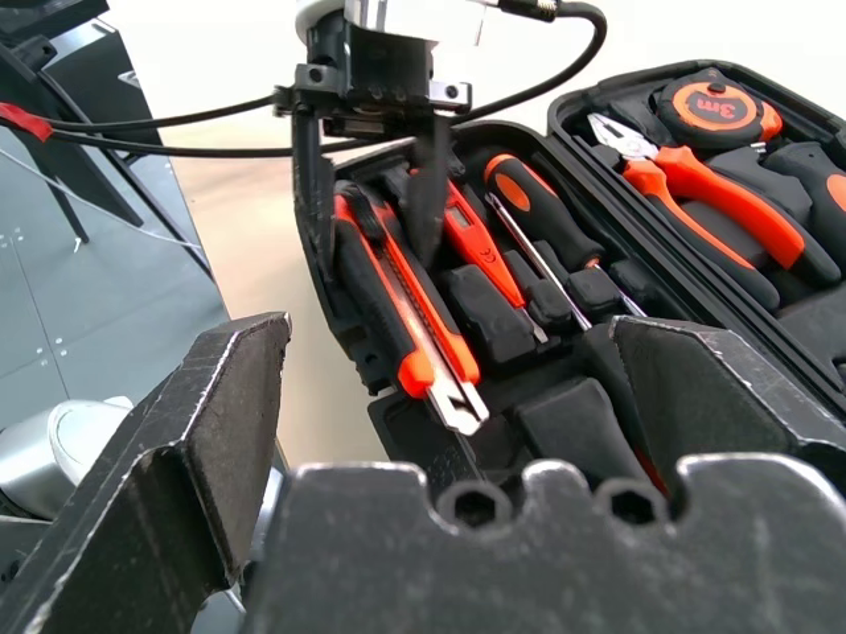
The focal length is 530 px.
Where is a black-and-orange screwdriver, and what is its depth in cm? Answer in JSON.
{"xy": [521, 190], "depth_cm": 26.1}
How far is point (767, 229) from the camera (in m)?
0.240
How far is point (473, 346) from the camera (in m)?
0.220
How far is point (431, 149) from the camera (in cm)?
23.6
